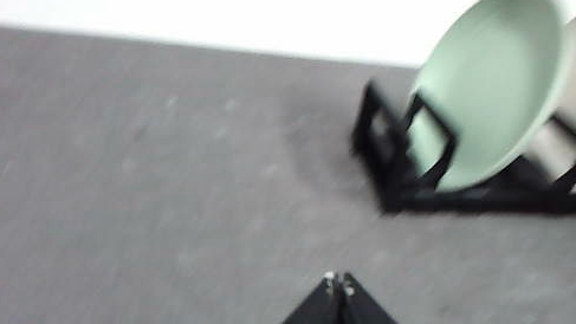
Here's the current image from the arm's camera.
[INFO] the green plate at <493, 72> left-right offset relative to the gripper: 6.0 inches to the right
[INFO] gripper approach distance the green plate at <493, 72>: 16.4 inches
